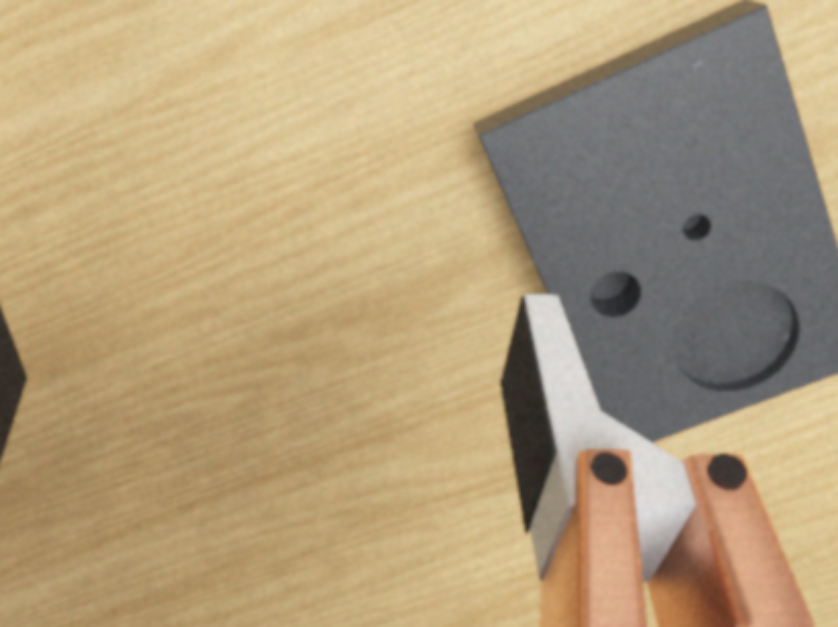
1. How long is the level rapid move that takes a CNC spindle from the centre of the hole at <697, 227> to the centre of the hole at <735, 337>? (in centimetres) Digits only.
3.0
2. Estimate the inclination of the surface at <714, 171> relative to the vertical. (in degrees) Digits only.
90
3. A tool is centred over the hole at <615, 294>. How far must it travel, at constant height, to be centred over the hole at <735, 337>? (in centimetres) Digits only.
3.1
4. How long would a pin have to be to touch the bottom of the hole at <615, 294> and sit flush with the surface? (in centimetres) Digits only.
1.0
